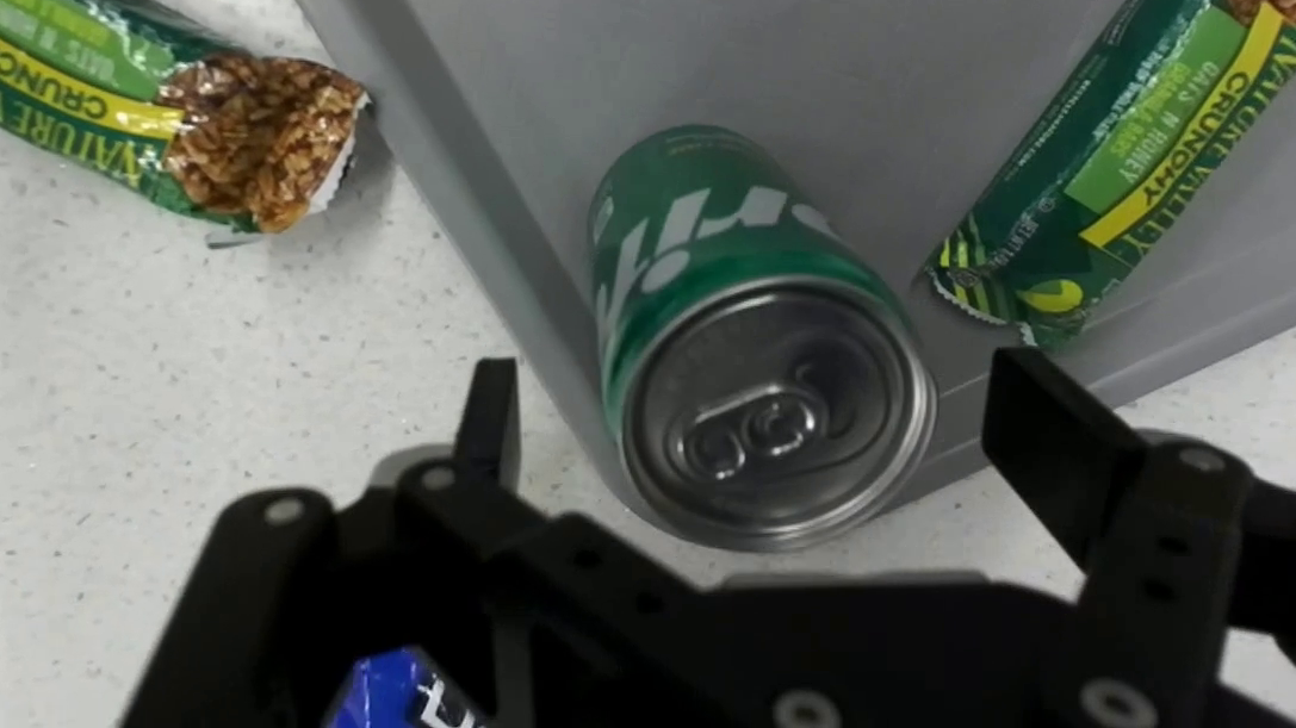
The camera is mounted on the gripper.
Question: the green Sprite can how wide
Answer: 5.0cm.

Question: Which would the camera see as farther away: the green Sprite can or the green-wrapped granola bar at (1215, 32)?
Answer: The green-wrapped granola bar.

